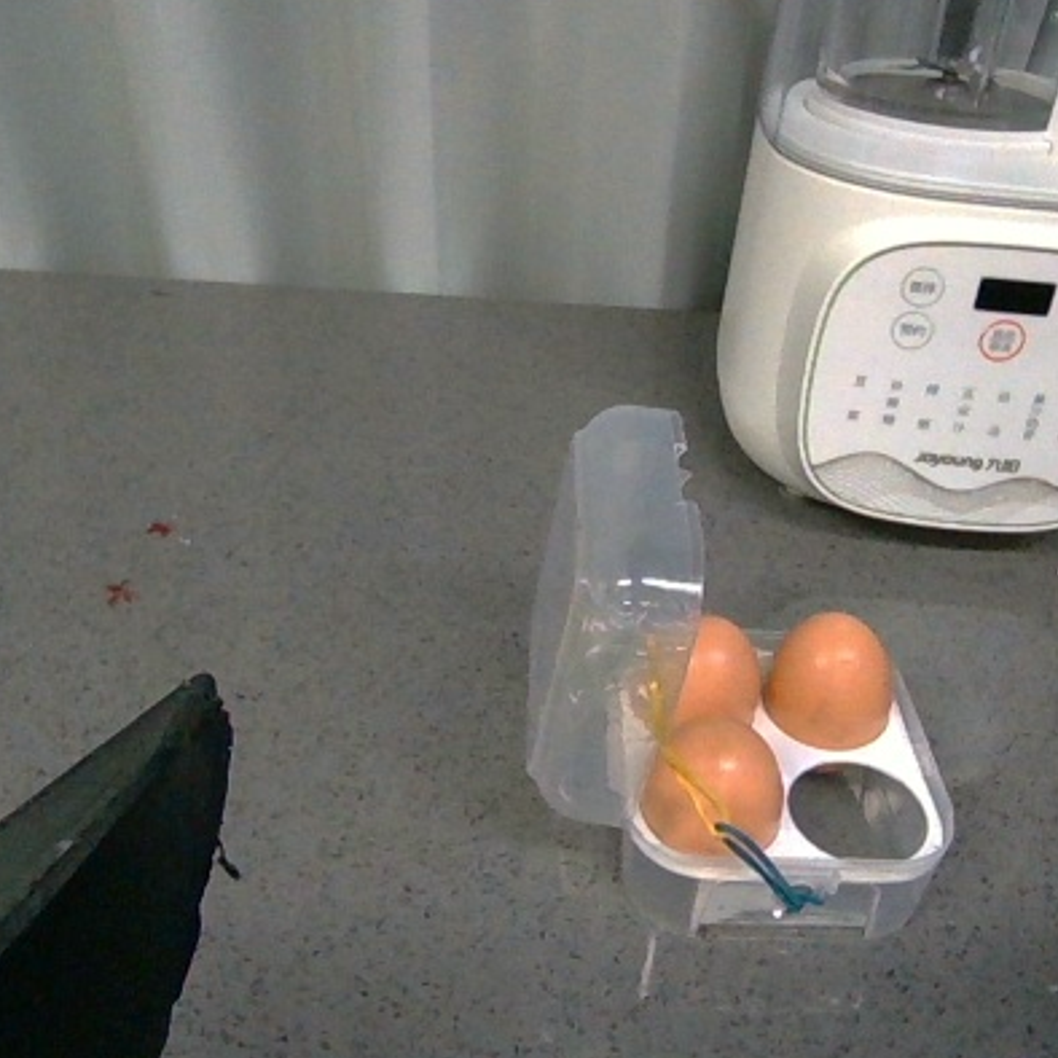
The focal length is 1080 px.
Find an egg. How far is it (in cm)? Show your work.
Position in the image: (828, 683)
Edge pixels: (775, 662), (890, 700)
Size in pixels = √((890 − 775)² + (700 − 662)²) = 121 px
Physical size ≈ 3.8 cm
Depth = focal length × physical size / size in pixels = 1080 × 3.8 / 121 = 33.9 cm
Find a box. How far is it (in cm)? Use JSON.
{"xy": [866, 836], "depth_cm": 32.4}
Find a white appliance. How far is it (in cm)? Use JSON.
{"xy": [973, 240], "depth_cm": 41.6}
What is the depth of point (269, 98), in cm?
65.5
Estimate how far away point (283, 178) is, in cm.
67.8
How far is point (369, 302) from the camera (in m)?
0.742
